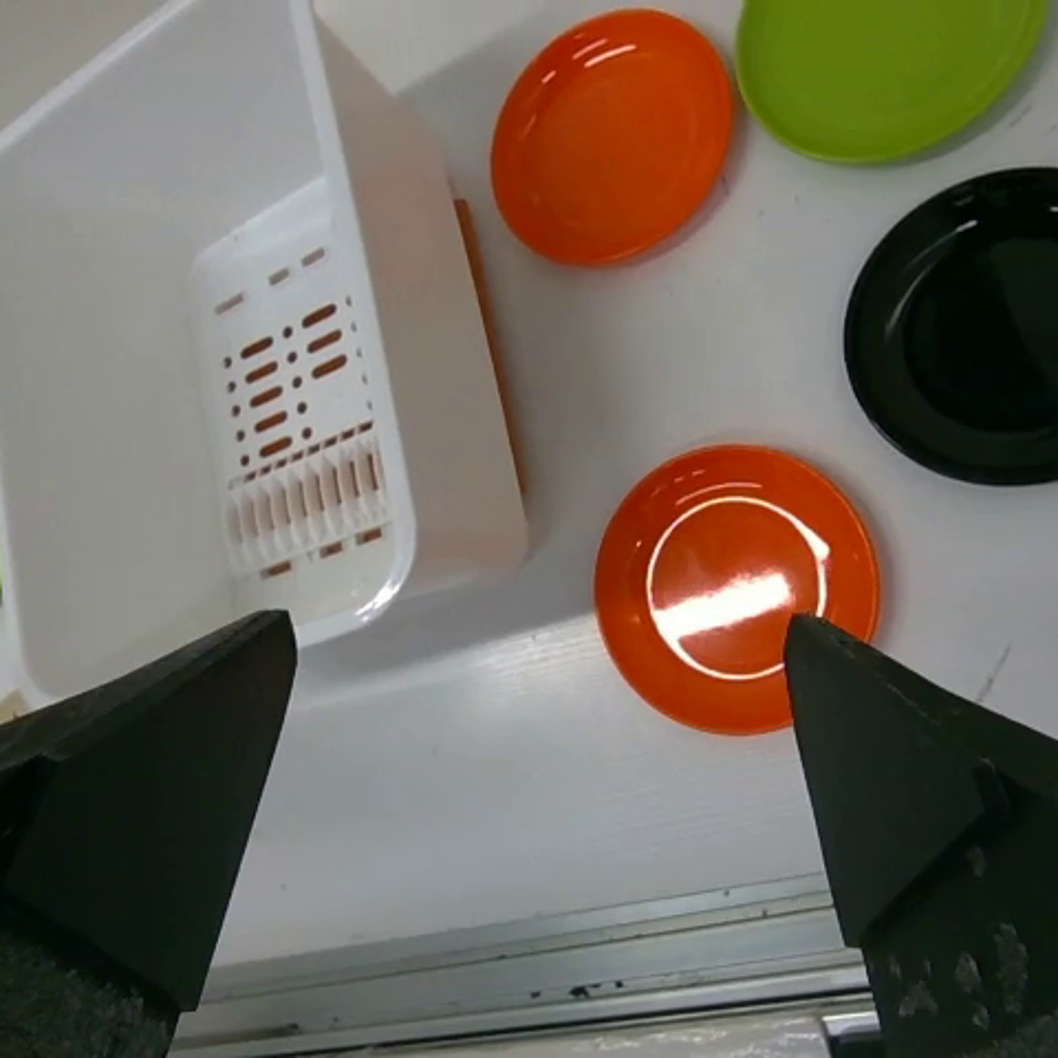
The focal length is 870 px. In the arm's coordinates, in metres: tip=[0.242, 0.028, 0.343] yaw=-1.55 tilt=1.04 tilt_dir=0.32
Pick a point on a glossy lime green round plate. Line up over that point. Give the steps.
Glossy lime green round plate: at (849, 78)
Where the gripper would land: (852, 618)
Gap right in the image: about 0.010 m
Gap up in the image: about 0.285 m
Image right, in the arm's axes = (cos(yaw), sin(yaw)) = (cos(-1.55), sin(-1.55)) = (0.021, -1.000)
Image up, in the arm's axes = (-sin(yaw), cos(yaw)) = (1.000, 0.021)
Move = gap right * image right + gap up * image up = 0.010 * (0.021, -1.000) + 0.285 * (1.000, 0.021) = (0.285, -0.004) m
New position = tip + move = (0.242, 0.028) + (0.285, -0.004) = (0.527, 0.024) m
Distance to move = sqrt(0.285^2 + (-0.004)^2) = 0.285 m
Lined up to begin with (within 0.02 m)? 0.285 >= 0.02, so no
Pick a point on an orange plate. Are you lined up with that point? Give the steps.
Orange plate: at (732, 541)
Where the gripper would land: (852, 618)
Gap right in the image: about -0.061 m
Gap up in the image: about 0.041 m
Image right, in the arm's axes = (cos(yaw), sin(yaw)) = (cos(-1.55), sin(-1.55)) = (0.021, -1.000)
Image up, in the arm's axes = (-sin(yaw), cos(yaw)) = (1.000, 0.021)
Move = gap right * image right + gap up * image up = -0.061 * (0.021, -1.000) + 0.041 * (1.000, 0.021) = (0.040, 0.062) m
New position = tip + move = (0.242, 0.028) + (0.040, 0.062) = (0.282, 0.090) m
Distance to move = sqrt(0.040^2 + 0.062^2) = 0.074 m
Lined up (within 0.02 m)? 0.074 >= 0.02, so no
